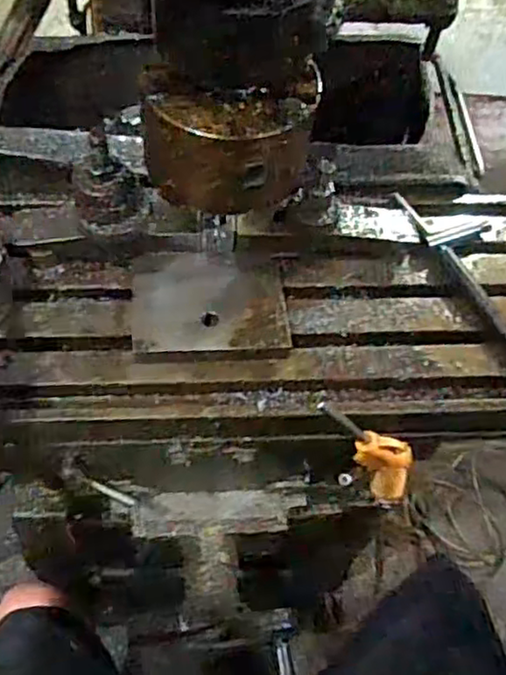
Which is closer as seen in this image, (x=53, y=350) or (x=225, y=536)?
(x=53, y=350)

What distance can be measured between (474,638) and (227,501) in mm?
260

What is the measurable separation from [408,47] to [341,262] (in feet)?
1.10

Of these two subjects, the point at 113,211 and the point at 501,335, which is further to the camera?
the point at 501,335

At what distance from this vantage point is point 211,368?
1.751 ft

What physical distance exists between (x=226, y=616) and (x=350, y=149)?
45.5 centimetres

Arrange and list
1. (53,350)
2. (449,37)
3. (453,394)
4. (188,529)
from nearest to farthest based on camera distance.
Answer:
(53,350) < (453,394) < (188,529) < (449,37)

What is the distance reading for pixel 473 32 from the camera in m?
1.70

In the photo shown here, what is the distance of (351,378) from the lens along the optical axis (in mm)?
554

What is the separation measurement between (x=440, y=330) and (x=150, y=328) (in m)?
0.25

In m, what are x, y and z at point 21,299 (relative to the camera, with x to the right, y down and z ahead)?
(-0.201, -0.033, 0.561)

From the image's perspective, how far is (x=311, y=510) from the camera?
0.70 meters

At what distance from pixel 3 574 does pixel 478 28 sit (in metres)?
1.65

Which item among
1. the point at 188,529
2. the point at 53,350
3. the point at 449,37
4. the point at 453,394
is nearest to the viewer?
the point at 53,350

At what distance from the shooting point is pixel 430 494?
1404mm

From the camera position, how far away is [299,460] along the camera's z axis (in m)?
0.63

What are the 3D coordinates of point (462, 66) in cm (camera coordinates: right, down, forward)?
(56.0, -72.8, 178.3)

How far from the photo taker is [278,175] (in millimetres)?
573

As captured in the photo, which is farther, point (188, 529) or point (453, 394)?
point (188, 529)

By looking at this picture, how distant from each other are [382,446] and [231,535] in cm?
19.9

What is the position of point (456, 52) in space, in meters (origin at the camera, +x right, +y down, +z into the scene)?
(0.531, -0.748, 1.740)

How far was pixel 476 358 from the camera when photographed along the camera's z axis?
22.80 inches

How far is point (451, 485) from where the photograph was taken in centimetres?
137.7
